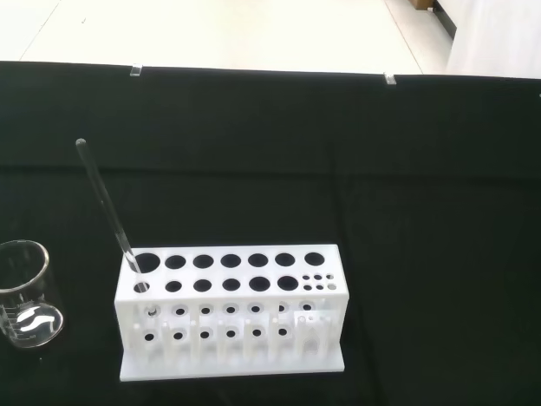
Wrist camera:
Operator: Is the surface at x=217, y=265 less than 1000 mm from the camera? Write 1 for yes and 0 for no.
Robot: 1
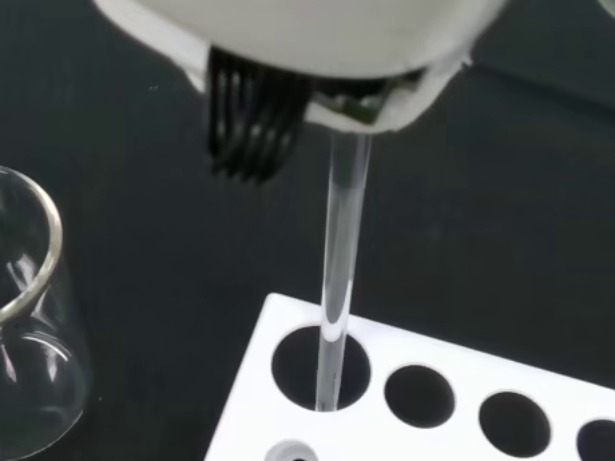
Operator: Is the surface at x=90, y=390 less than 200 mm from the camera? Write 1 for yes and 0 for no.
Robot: 0
